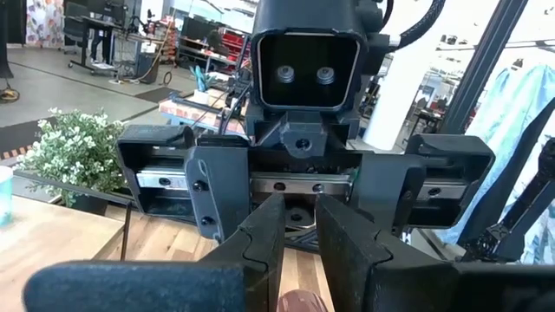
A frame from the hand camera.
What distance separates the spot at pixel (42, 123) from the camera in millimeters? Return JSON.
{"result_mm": 487}
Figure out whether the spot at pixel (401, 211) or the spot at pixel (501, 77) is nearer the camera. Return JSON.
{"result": "spot at pixel (401, 211)"}
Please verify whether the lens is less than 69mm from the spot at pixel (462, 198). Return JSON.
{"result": false}
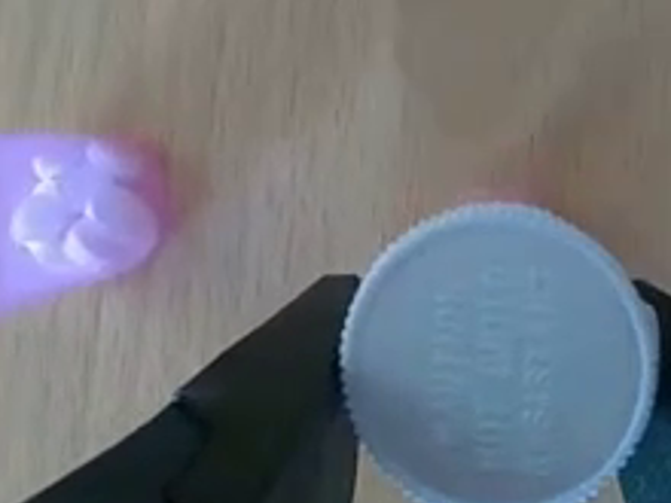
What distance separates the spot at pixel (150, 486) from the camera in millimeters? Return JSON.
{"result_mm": 64}
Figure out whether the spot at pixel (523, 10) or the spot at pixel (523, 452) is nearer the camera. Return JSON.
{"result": "spot at pixel (523, 452)"}
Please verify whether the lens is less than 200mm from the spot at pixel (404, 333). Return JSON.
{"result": true}
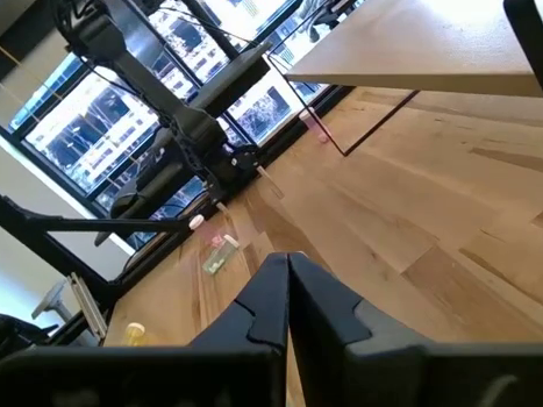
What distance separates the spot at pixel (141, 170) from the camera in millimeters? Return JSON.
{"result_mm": 1238}
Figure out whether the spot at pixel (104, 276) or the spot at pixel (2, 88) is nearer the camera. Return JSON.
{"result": "spot at pixel (104, 276)"}
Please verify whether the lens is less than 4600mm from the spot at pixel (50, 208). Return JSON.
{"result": true}
